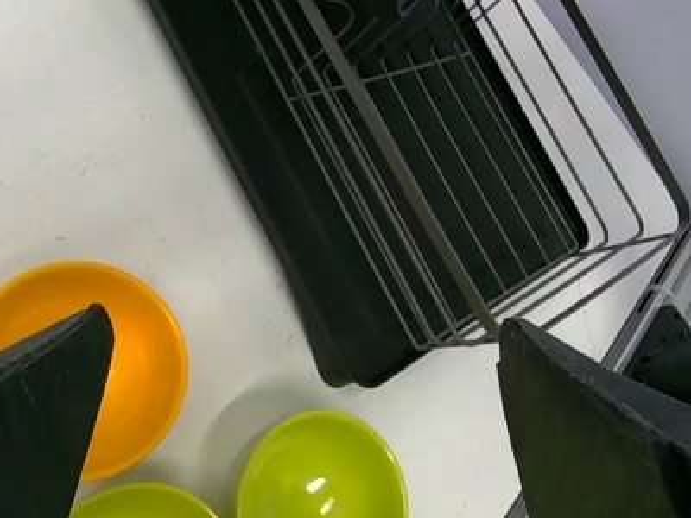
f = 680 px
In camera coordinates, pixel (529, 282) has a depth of 54.1 cm.
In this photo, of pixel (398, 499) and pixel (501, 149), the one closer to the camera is pixel (398, 499).
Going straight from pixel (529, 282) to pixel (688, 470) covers 48.1 cm.
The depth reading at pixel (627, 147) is 78.1 cm.
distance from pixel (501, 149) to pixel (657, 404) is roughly 49.5 cm
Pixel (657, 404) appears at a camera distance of 9.6 cm.
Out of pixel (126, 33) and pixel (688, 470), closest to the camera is pixel (688, 470).
